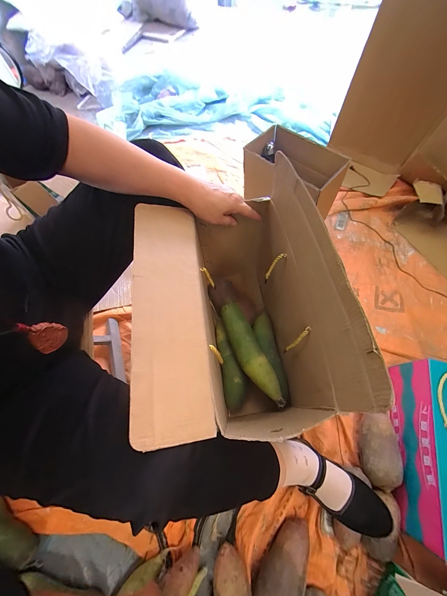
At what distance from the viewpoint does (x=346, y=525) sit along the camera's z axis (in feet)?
1.43

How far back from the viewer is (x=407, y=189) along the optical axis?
88.8cm

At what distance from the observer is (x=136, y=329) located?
0.910 feet

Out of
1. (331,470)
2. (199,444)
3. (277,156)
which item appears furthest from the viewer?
(331,470)

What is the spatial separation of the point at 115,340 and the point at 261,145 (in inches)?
29.62

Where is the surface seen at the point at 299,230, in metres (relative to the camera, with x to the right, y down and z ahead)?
(0.111, -0.099, 0.330)

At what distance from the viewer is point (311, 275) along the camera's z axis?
0.995ft

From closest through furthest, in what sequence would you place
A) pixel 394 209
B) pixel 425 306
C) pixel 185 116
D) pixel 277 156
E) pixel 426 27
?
pixel 277 156
pixel 426 27
pixel 425 306
pixel 394 209
pixel 185 116

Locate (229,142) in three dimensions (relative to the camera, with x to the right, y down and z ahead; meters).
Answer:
(0.029, -0.765, 1.110)

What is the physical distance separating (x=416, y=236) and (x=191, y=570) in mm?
1144

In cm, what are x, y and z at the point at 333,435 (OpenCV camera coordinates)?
(26.5, 33.2, 54.5)

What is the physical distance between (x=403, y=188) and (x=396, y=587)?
1.15m

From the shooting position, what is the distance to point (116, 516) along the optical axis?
8.84 inches

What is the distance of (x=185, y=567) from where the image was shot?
16.91 inches

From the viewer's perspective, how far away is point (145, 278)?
12.30 inches

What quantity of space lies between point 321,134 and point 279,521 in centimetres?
142.8

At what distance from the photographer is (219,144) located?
1110 millimetres

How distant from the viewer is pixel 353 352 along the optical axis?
23.1cm

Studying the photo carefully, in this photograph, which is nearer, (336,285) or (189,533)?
(336,285)

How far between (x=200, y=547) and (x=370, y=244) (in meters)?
0.98

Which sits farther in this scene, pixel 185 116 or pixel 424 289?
pixel 185 116

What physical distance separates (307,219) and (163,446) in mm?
312

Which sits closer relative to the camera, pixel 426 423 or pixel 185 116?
pixel 426 423
